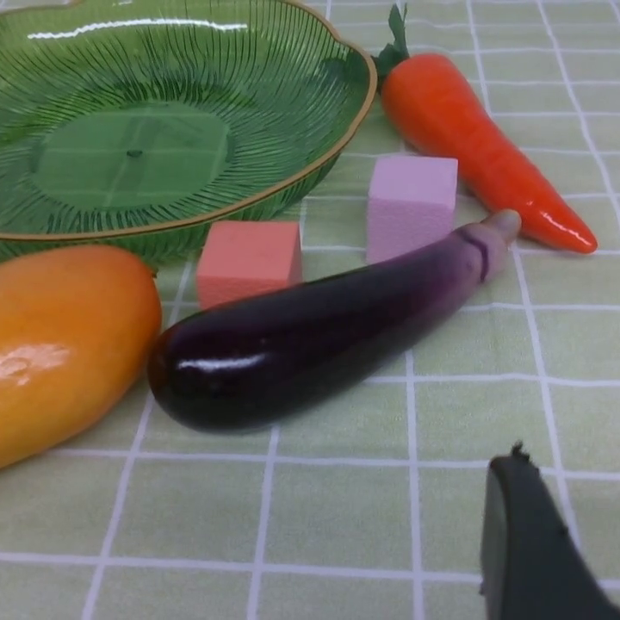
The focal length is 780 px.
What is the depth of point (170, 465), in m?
0.26
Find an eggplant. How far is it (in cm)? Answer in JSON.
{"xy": [262, 356], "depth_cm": 24.6}
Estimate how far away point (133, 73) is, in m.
0.46
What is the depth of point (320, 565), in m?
0.23
